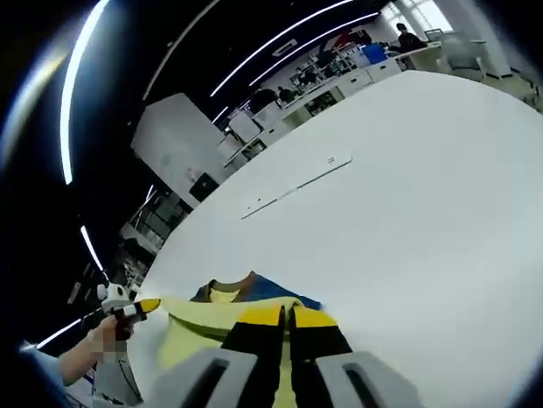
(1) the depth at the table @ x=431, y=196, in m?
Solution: Approximately 0.136m
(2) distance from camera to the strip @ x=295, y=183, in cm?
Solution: Approximately 38.1cm
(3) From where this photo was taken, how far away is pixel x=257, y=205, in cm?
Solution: Approximately 44.7cm
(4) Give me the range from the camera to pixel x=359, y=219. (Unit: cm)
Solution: Approximately 19.2cm
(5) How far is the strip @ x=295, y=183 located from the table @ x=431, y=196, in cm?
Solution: Approximately 27.1cm
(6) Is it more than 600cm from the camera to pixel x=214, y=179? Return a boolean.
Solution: False
